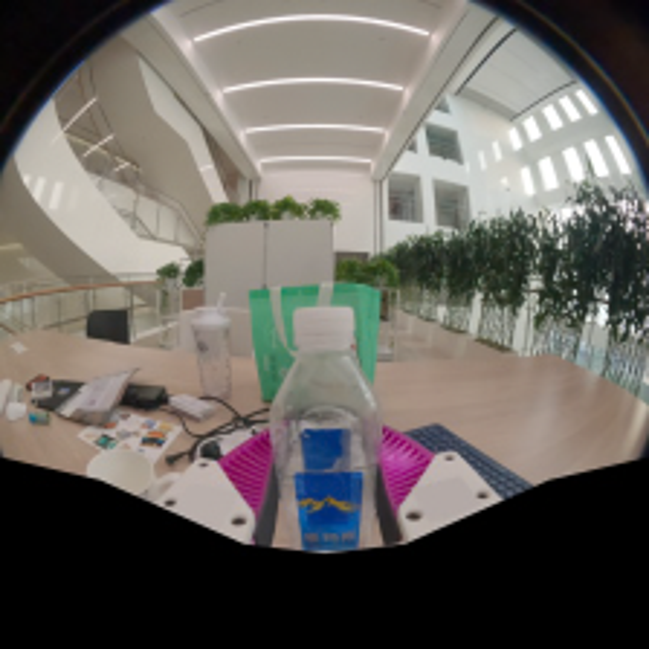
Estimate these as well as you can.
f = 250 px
How far from the spot at pixel x=462, y=152 is the table near x=465, y=392?
[1] 12.2 feet [2] 23.3 feet
Answer:
2
Which would the camera see as farther away: the spot at pixel x=462, y=152 or the counter near x=493, y=392?
[1] the spot at pixel x=462, y=152 [2] the counter near x=493, y=392
Answer:
1
How far into the scene is the spot at pixel x=456, y=386, counting from the camera?
[1] 2.1 feet [2] 9.0 feet [3] 4.3 feet [4] 1.0 feet
Answer:
1
Distance from camera: which is greater, the spot at pixel x=212, y=134 or the table near x=465, y=392?
[1] the table near x=465, y=392 [2] the spot at pixel x=212, y=134
Answer:
2
How far away does the spot at pixel x=375, y=189 sit from the point where this was shot?
[1] 12.2 feet [2] 25.2 feet
Answer:
2
Give me the depth of the spot at pixel x=172, y=244.
[1] 15.5 feet [2] 27.7 feet
Answer:
1
So how far away from us is the spot at pixel x=120, y=404 in this picture?
[1] 1.4 feet [2] 3.0 feet
Answer:
1
